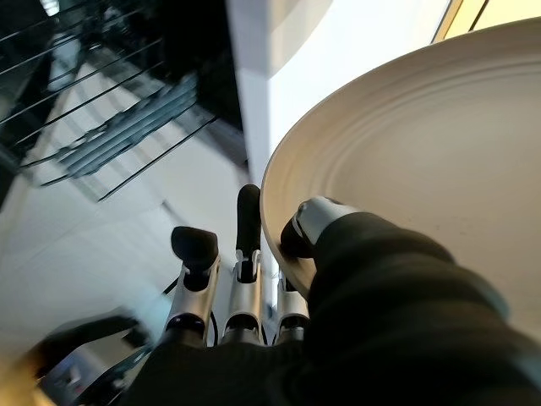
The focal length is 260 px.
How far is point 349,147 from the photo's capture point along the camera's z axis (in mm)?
171

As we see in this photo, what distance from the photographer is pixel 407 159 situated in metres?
0.166

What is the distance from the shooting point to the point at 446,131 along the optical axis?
0.545 feet

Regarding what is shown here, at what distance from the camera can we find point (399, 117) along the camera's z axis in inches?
6.76

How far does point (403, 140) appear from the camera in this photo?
0.556 feet

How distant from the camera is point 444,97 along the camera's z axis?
0.552 ft

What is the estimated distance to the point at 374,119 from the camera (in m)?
0.172

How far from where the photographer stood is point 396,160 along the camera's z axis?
0.167 m

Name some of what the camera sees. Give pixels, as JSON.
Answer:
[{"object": "cream plate", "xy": [422, 160]}]
